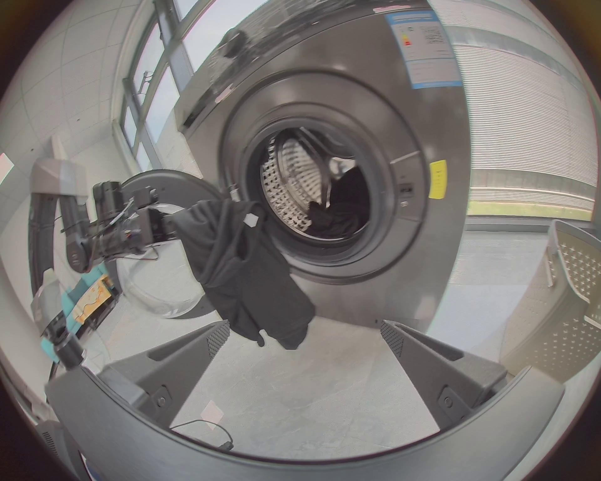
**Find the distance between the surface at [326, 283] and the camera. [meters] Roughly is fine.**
approx. 0.43 meters

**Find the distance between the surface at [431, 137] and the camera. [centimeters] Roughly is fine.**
approx. 15 centimeters

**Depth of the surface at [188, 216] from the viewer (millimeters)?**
approx. 187 millimeters

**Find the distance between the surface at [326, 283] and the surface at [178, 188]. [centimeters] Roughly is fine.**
approx. 44 centimeters

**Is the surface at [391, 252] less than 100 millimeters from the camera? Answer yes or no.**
no

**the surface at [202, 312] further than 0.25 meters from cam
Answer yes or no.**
yes

